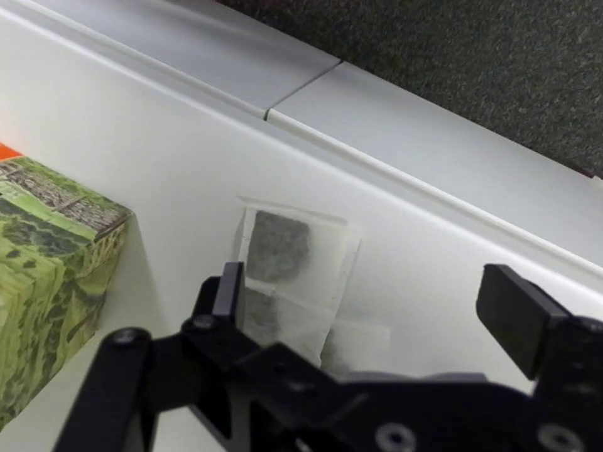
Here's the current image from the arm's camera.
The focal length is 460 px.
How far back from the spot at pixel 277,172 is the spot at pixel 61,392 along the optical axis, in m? 0.121 metres
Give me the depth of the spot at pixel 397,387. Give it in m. 0.099 metres
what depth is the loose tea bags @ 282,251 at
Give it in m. 0.309 metres
